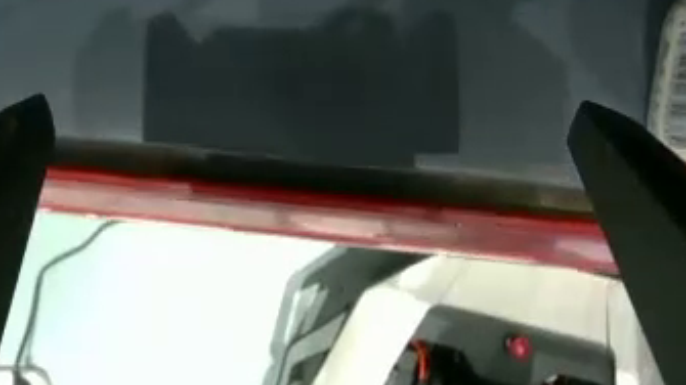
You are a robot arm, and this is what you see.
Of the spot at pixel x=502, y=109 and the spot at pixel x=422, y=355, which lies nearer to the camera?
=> The spot at pixel x=502, y=109.
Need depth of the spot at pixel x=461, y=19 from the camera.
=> Approximately 19 cm.
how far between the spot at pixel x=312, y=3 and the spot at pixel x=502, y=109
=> Approximately 6 cm.
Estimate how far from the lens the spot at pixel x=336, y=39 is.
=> Approximately 19 cm.
